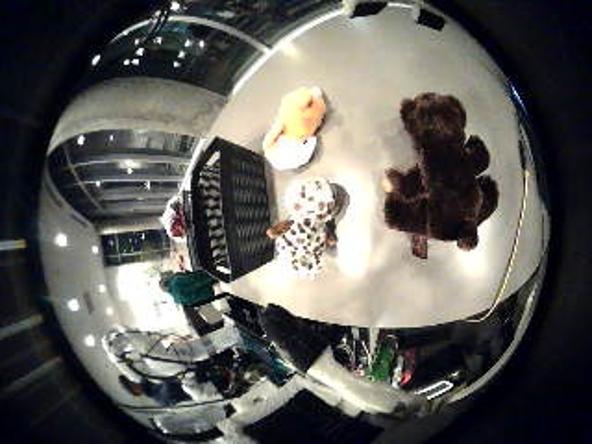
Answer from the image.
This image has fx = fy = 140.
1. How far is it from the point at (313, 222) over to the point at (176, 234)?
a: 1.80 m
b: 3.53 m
a
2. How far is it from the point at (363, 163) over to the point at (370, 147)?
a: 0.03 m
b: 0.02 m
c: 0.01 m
a
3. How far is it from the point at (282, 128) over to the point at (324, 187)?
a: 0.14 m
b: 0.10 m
a
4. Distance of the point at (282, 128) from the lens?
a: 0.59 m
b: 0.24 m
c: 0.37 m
b
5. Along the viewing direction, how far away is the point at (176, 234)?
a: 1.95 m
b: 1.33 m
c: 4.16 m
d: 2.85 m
b
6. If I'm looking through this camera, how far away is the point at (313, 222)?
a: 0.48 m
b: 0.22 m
b
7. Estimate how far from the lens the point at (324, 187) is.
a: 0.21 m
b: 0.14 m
a
